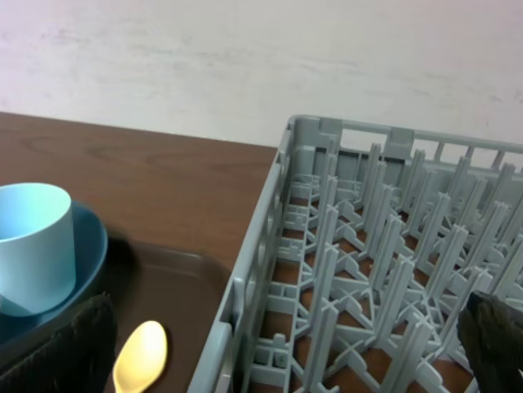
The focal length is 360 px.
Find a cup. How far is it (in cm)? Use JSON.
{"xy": [5, 227], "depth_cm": 27.4}
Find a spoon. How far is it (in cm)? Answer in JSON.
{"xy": [138, 366], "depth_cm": 24.2}
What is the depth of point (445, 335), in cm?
27.4
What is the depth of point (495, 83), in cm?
52.1
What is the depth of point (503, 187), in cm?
43.8
